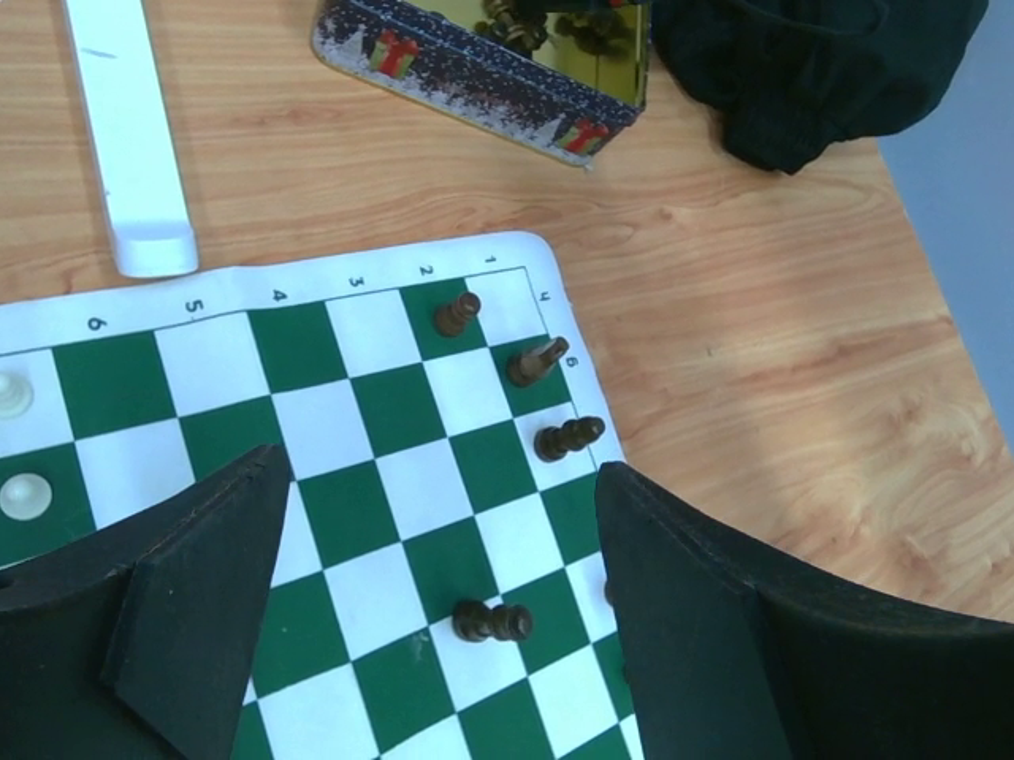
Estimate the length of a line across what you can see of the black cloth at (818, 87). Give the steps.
Actual span ~ 16.2 cm
Endpoints: (682, 87), (948, 87)
Span in pixels = 948 - 682 = 266 px
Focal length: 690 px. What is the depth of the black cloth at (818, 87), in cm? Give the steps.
Depth = focal length * actual span / span in pixels = 690 * 16.2 / 266 = 42.0 cm
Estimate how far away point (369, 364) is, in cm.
30.7
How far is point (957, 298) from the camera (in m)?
0.569
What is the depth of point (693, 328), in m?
0.401
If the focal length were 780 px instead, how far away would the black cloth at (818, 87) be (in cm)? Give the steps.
Depth = focal length * actual span / span in pixels = 780 * 16.2 / 266 = 47.5 cm
